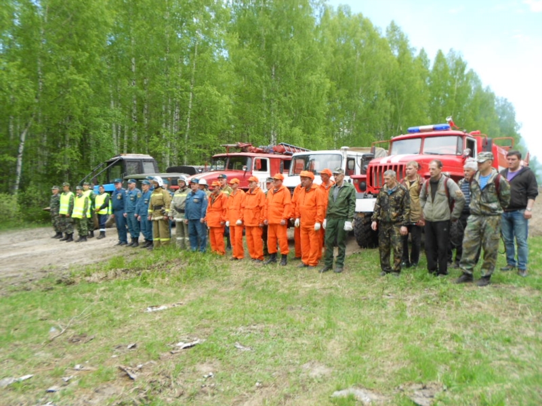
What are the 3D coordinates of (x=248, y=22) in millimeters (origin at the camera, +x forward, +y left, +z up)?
(21234, 1187, 9443)

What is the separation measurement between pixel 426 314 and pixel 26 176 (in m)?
16.6

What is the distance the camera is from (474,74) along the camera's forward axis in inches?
1764

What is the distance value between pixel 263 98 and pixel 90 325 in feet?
57.1

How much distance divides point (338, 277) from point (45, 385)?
14.4 feet

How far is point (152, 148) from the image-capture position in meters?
18.2

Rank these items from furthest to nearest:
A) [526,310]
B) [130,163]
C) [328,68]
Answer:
[328,68] → [130,163] → [526,310]

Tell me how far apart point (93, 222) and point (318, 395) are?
10873 mm

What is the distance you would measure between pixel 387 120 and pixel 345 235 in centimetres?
2529

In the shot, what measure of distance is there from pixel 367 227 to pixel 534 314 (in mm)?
4103

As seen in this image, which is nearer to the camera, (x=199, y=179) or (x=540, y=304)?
(x=540, y=304)

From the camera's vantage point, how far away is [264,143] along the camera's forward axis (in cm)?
2067

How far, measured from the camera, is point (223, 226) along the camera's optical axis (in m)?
8.87

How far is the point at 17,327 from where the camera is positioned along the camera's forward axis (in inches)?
191

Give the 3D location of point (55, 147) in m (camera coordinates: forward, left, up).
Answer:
(16.69, 8.87, 2.27)

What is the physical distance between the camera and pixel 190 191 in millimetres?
9148

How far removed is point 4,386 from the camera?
3527mm

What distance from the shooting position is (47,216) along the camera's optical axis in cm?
1590

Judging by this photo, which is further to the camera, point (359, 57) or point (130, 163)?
point (359, 57)

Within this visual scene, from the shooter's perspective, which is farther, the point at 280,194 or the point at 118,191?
the point at 118,191

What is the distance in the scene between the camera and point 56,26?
49.0 feet

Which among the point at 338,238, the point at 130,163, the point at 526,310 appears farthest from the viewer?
the point at 130,163

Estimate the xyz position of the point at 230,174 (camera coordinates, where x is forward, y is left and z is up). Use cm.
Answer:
(1220, 123, 85)
